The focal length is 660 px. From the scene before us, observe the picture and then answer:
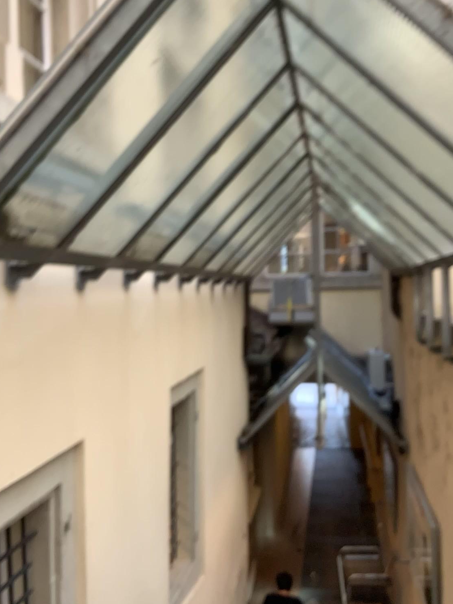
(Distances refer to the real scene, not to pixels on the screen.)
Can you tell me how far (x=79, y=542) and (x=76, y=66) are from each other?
2.11m

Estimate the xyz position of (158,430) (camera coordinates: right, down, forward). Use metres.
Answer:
(-0.42, 0.80, 4.07)

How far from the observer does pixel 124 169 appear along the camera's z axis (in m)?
2.18

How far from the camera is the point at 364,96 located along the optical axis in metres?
2.24

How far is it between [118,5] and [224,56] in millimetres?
659

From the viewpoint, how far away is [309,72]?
2.54 meters

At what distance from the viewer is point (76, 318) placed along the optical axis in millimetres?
2780

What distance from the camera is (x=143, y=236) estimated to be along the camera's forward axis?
2.90 metres

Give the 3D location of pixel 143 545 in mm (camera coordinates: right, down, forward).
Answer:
(-475, 1389, 3741)

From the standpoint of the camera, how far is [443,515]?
435cm

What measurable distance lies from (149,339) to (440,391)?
6.44 ft

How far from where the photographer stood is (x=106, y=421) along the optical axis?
10.3 feet

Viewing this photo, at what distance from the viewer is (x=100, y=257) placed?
8.73 feet

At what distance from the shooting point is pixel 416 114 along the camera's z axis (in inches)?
76.6

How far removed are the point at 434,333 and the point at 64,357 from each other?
260 centimetres

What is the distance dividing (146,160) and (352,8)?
0.92 m

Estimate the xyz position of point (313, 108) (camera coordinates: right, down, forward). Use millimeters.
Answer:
(383, -856, 2903)

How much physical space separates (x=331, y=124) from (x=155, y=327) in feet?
5.71
